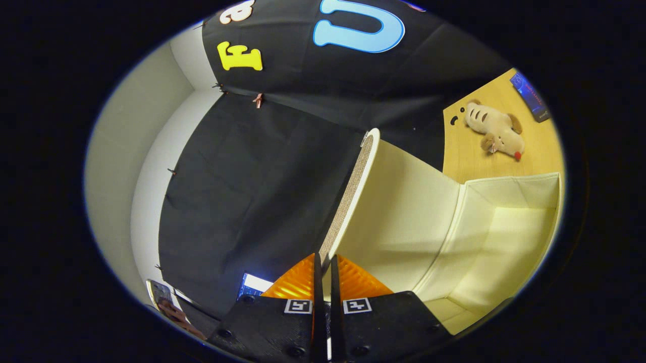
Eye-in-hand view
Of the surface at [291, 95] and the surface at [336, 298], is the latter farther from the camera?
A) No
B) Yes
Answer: A
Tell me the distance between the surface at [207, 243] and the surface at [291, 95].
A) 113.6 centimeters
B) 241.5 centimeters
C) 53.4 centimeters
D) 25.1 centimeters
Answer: A
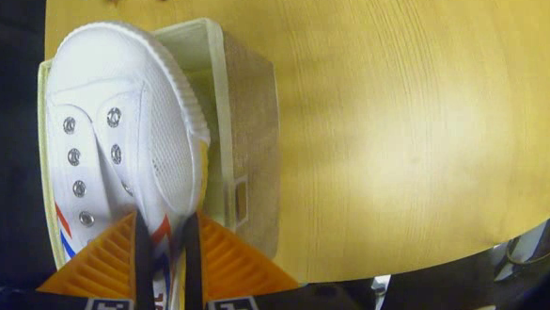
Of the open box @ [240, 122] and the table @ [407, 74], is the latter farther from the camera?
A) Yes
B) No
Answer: A
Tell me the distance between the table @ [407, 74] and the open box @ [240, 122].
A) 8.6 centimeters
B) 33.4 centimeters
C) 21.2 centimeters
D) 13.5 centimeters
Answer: C
